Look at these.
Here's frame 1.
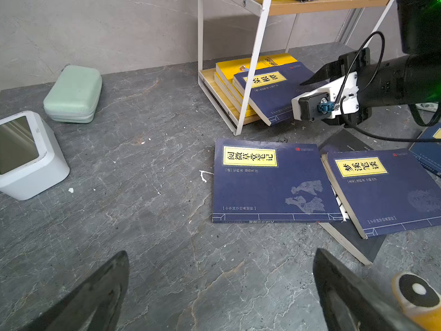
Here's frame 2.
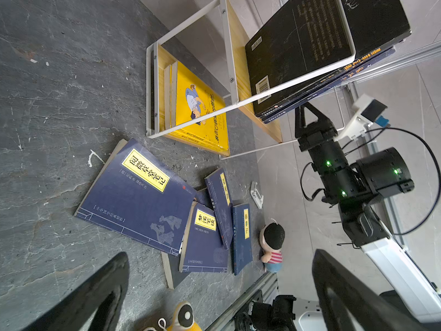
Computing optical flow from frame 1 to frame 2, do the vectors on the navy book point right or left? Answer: Left.
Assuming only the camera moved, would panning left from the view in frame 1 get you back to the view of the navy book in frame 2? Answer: No.
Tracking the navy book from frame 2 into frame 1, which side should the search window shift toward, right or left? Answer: Right.
